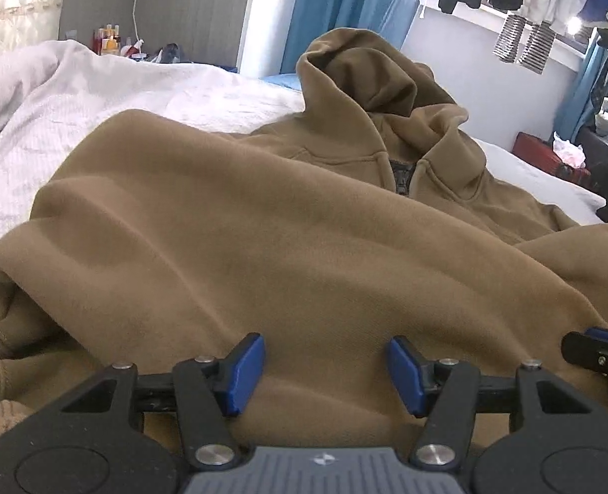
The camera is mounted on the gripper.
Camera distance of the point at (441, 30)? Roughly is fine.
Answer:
about 167 centimetres
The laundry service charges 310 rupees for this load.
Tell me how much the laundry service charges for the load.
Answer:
The laundry service charges 310 rupees.
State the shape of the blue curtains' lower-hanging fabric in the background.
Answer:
The curtains hang in long vertical folds.
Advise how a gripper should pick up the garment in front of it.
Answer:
Pinch a raised fold gently.
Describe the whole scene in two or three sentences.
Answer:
A brown hooded garment with a zip lies loosely folded on a bed with a white cover, seen past a dark gripper with blue pads. Behind it are blue curtains, some hanging laundry and a few bottles near a grey panelled surface.
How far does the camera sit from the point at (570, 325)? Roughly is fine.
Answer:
about 17 centimetres
